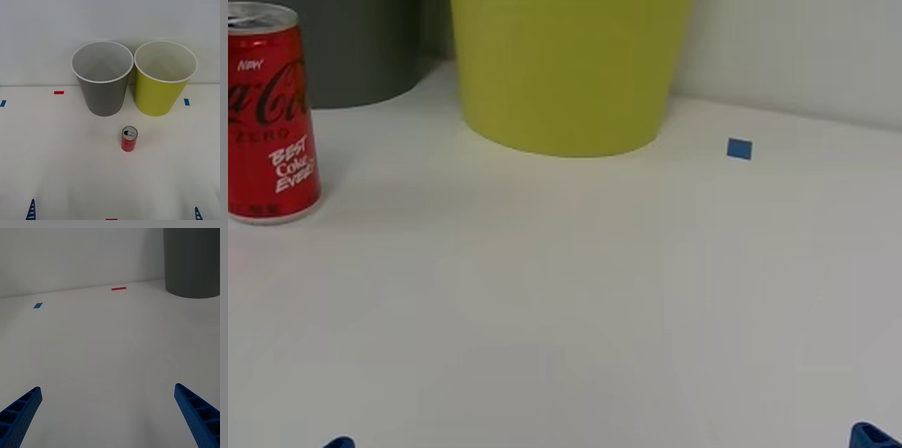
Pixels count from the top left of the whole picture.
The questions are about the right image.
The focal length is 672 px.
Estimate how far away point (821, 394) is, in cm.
29.0
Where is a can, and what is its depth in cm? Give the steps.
Location: (257, 114)
Edge pixels: (241, 2), (269, 221)
Span in pixels = √((269 - 241)² + (221 - 2)²) = 221 px
Actual span ≈ 11.2 cm
Depth = focal length × actual span / span in pixels = 672 × 11.2 / 221 = 34.1 cm
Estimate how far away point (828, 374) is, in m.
0.302
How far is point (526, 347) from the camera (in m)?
0.295
